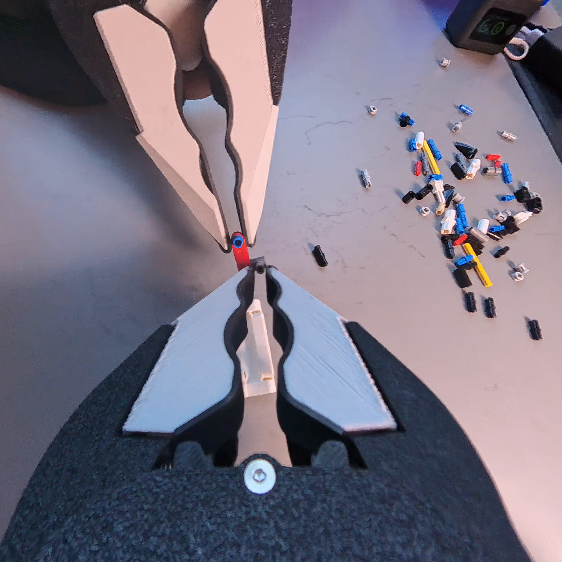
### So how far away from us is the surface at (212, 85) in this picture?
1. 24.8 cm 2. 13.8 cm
2.

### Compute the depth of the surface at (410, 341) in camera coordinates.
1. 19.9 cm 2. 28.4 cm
1.

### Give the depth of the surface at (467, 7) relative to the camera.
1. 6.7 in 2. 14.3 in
2.

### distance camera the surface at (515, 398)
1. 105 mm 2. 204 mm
2.

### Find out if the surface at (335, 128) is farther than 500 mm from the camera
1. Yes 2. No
2.

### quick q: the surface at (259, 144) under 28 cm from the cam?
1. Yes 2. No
1.

